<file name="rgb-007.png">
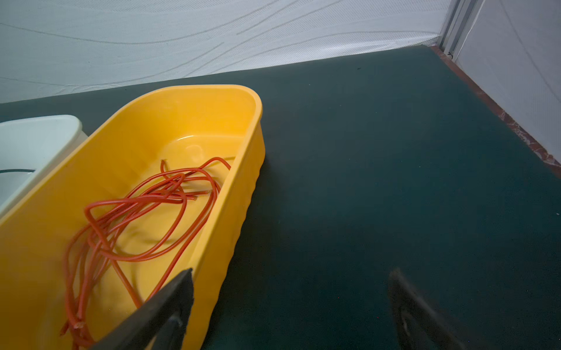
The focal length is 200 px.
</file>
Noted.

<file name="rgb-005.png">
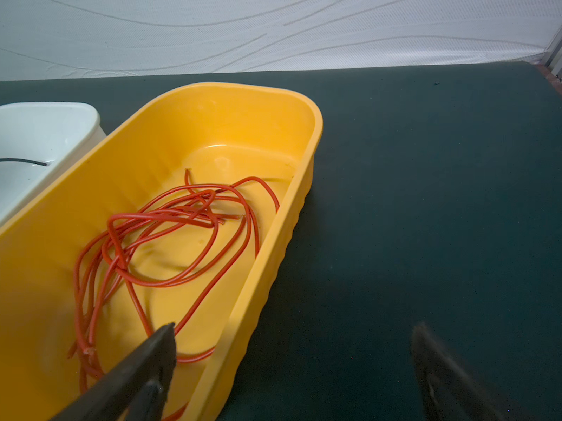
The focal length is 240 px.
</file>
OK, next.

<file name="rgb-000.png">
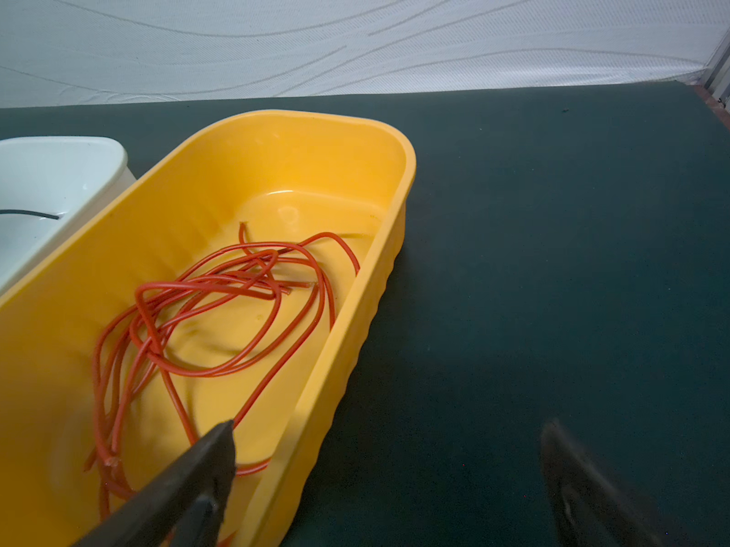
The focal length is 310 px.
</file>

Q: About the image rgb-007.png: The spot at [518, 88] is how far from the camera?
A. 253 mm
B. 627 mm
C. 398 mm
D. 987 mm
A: A
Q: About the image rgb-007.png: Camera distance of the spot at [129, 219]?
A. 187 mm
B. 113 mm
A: A
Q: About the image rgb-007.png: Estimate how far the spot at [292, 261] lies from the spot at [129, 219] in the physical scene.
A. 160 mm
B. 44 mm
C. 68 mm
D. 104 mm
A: A
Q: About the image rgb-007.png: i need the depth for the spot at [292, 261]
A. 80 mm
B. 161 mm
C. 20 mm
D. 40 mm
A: B
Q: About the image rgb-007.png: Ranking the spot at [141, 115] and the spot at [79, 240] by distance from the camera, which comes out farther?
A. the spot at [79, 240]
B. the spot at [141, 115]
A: B
